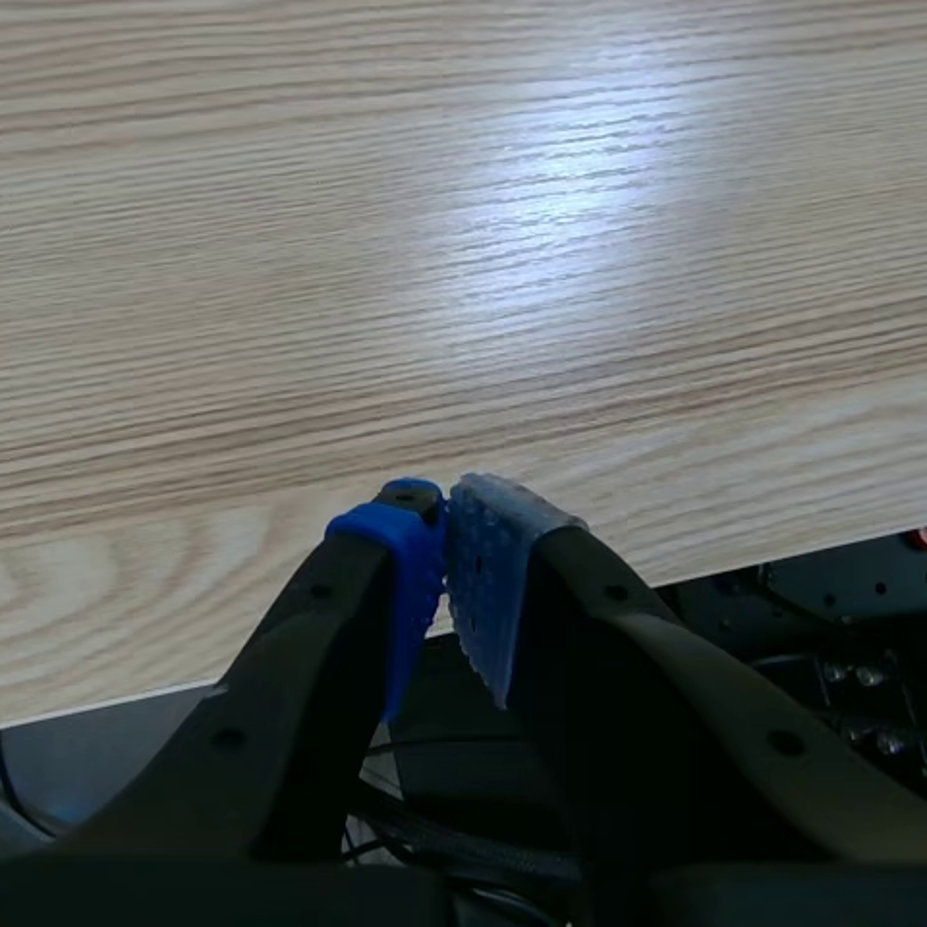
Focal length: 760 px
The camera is 162 mm above the table.
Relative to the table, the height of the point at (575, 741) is 67 mm.
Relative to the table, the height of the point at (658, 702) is 86 mm.
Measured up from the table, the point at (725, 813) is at 95 mm.
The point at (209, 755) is 93 mm above the table.
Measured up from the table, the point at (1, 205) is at 0 mm.
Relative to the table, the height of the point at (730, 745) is 96 mm.
